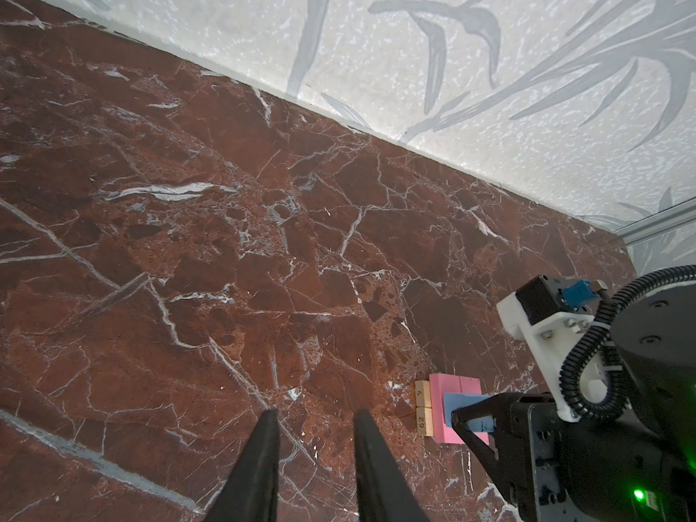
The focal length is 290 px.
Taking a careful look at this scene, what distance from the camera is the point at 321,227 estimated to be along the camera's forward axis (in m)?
0.361

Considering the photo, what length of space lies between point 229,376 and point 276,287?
0.302ft

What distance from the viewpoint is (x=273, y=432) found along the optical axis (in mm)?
82

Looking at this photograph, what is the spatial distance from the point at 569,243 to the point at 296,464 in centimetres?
62.1

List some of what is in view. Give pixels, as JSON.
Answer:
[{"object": "light blue block", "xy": [461, 401]}]

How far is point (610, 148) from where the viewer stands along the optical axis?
0.557m

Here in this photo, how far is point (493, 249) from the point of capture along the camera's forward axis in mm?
496

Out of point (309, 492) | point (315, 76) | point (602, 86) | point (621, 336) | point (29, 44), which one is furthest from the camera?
point (602, 86)

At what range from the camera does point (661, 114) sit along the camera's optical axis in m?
0.502

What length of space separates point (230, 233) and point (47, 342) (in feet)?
0.551

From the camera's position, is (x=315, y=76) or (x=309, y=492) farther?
(x=315, y=76)

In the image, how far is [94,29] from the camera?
0.318m

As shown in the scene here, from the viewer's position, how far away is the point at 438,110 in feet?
1.580

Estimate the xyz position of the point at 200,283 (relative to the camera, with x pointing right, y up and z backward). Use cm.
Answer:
(-14.3, -2.0, -27.2)

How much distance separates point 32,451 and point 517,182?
29.61 inches

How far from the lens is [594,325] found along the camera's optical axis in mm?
204

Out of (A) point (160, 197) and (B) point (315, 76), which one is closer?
(A) point (160, 197)

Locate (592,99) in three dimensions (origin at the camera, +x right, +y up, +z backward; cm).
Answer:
(36.1, 22.6, -47.7)
